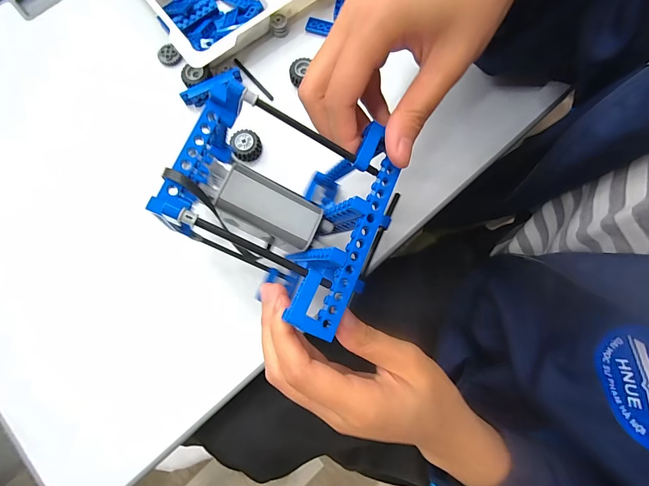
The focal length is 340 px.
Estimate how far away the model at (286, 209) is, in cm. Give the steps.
Opposite edges: (166, 168), (376, 244)
True span ≈ 13.3 cm
Span in pixels = √((376 - 166)² + (244 - 168)²) = 223 px
Depth = focal length × true span / span in pixels = 340 × 13.3 / 223 = 20.3 cm
